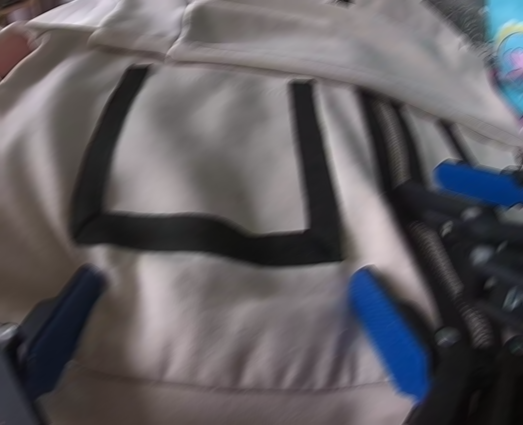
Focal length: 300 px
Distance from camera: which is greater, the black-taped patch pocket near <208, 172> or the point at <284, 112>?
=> the point at <284, 112>
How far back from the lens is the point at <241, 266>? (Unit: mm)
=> about 108 millimeters
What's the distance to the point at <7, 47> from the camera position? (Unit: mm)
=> about 131 millimeters
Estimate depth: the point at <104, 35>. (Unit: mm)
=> about 154 millimeters
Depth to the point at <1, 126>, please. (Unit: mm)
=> about 110 millimeters
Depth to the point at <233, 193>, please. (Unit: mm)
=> about 121 millimeters
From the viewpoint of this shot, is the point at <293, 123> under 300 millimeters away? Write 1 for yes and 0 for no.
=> 1
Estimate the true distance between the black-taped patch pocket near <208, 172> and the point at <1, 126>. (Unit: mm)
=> about 117 millimeters
